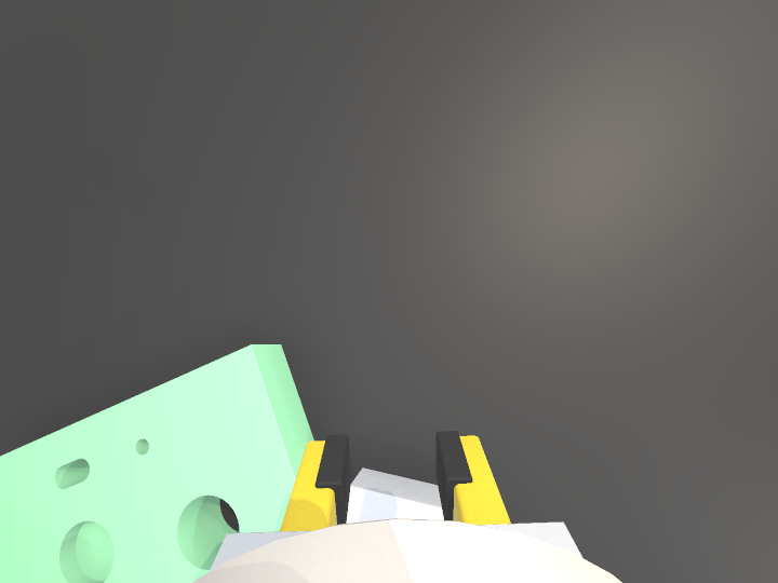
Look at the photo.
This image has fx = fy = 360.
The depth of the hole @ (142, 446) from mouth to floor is 0.3 in.
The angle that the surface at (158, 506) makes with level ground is 0 deg.
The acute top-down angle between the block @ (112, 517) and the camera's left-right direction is 23 deg.
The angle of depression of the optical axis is 78 deg.
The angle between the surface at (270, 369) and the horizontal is 90 deg.
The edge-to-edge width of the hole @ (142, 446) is 0.4 in.
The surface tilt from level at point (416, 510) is 0 deg.
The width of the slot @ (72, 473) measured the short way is 0.5 in.
